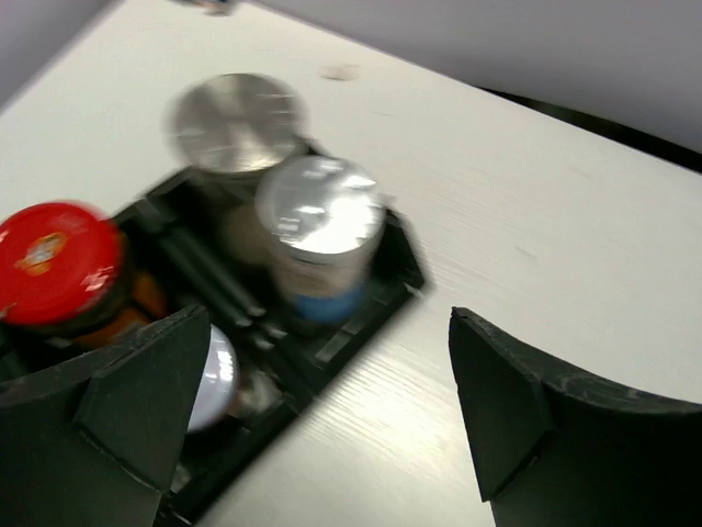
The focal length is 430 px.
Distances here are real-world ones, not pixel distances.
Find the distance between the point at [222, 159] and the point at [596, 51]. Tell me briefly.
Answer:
Approximately 390 millimetres.
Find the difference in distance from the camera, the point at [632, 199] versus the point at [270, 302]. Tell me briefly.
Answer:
Just about 124 millimetres.
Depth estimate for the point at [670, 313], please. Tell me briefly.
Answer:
357 millimetres from the camera.
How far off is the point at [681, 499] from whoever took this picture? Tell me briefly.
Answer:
Estimated at 51 millimetres.
